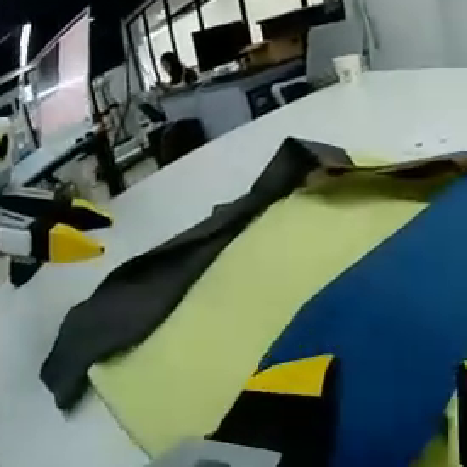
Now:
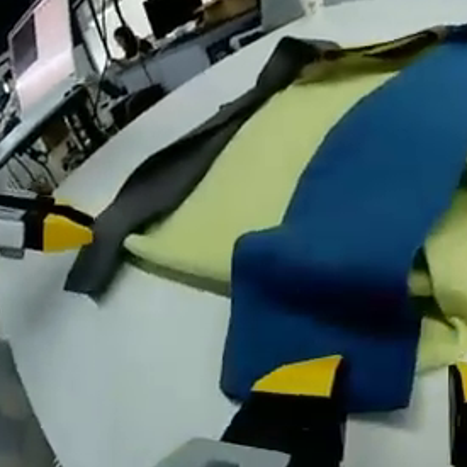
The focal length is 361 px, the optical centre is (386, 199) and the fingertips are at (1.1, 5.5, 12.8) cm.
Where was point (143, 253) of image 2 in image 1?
[105, 394]
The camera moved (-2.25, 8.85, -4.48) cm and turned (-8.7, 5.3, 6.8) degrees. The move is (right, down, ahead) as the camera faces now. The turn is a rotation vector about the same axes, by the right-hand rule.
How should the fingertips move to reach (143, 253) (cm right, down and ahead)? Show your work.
Same point in image 1: (105, 394)
Lens distortion: too large to triangulate
Depth by eye ≈ 20.8 cm
Right of the camera ≈ -17.0 cm
Down from the camera ≈ 3.8 cm
Offset = (right, down, depth) − fingertips = (-17.0, 3.8, 20.8) − (1.1, 5.5, 12.8) = (-18.1, -1.7, 8.0) cm
Between the fingers? no
